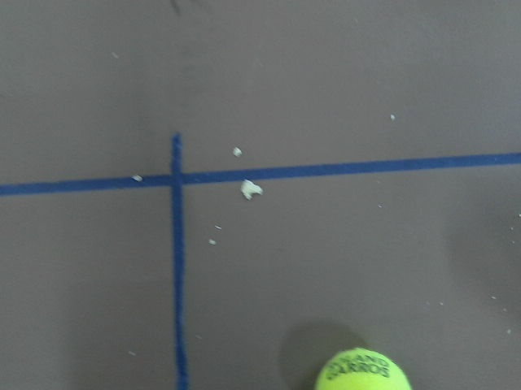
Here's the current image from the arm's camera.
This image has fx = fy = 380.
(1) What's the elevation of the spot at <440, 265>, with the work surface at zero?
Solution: About 0.0 centimeters.
